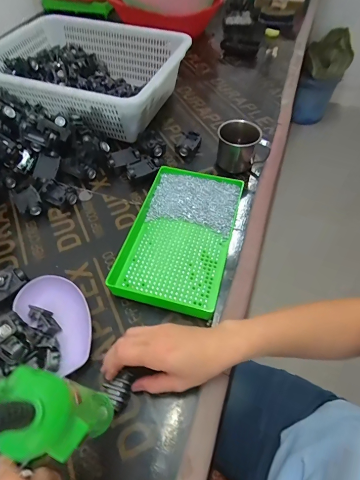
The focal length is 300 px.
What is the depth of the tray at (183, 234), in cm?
46.3
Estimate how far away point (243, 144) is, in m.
0.537
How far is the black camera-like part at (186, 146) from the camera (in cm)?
60.4
